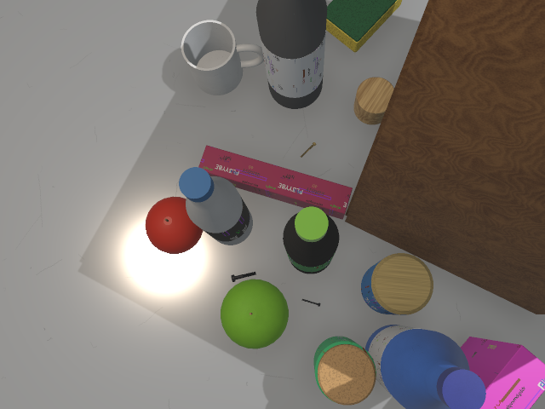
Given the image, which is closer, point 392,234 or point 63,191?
point 392,234

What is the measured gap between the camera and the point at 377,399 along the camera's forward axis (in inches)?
25.80

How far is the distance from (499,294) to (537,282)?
0.149 meters

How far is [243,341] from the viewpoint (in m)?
0.618

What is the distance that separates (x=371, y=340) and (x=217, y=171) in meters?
0.285

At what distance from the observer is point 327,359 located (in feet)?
1.761

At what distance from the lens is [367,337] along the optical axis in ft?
2.200

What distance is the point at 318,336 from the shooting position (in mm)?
675

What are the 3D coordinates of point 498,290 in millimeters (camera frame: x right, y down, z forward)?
(274, 105, 640)

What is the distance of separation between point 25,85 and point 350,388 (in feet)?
2.024

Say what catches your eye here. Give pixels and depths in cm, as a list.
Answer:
- bottle (424, 369): 43.3 cm
- jar (344, 371): 53.3 cm
- box (277, 181): 67.3 cm

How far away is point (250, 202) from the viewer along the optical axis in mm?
715

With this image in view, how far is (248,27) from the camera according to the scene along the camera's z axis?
76.6 cm

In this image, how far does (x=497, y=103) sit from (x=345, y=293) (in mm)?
465

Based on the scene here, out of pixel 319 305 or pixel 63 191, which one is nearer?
pixel 319 305

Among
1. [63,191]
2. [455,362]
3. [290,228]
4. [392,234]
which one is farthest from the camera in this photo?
[63,191]

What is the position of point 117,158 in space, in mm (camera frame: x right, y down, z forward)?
(-217, -64, 740)

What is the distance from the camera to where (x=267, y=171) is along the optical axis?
2.219 ft
